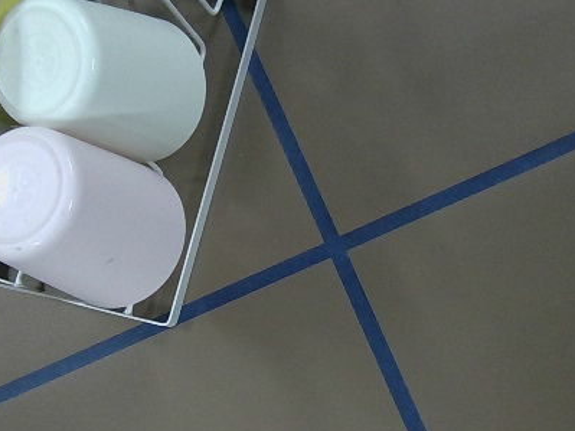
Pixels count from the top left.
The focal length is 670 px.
The surface at [457, 221] and the surface at [186, 276]: distance? About 166 millimeters
Please tell me the depth of the surface at [457, 221] as seen from the camera. About 399 millimeters
How far does the surface at [186, 276] lie from the point of view of this shot? About 412 millimeters
